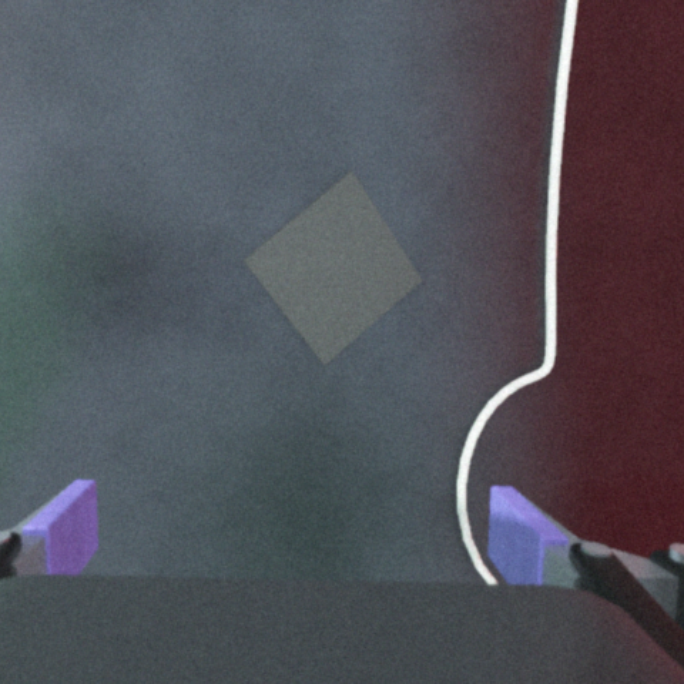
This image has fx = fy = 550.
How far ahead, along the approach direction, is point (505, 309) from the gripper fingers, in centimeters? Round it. 19 centimeters
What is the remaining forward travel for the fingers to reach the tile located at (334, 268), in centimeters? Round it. 15 centimeters
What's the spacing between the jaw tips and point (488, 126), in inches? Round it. 10 inches
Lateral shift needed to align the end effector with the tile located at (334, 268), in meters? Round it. 0.02 meters right
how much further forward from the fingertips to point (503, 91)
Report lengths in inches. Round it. 7 inches
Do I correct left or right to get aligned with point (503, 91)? Right
